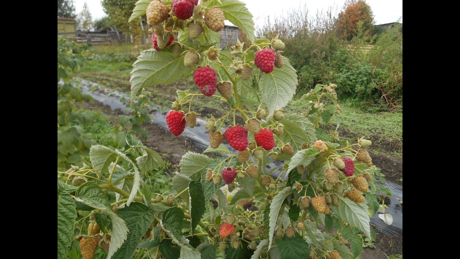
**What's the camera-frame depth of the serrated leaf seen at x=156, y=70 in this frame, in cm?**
About 34.9cm

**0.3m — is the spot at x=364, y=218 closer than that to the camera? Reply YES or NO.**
NO

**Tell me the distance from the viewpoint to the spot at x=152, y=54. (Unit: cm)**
About 34.6cm

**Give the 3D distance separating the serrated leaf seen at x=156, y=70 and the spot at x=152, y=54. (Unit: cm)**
About 1.6cm

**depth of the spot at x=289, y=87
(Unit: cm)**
About 38.6cm

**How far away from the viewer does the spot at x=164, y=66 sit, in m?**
About 0.351m

